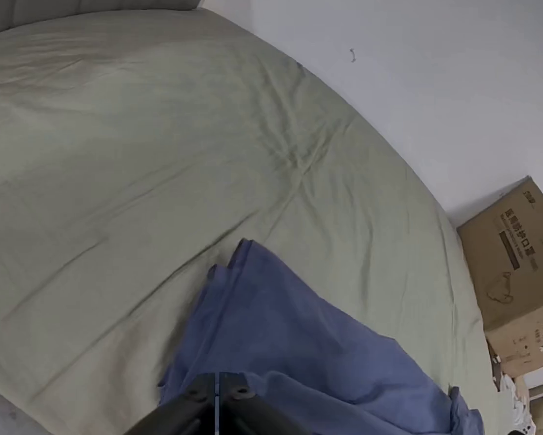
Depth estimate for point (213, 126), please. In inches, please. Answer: ~13.9 in.
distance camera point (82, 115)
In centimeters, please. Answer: ~23.4 cm.
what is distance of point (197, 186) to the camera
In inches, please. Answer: ~10.6 in.
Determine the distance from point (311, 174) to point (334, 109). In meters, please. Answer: ~0.479 m.
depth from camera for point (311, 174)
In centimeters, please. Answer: ~44.0 cm.
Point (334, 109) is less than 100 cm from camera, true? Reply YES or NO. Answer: YES.
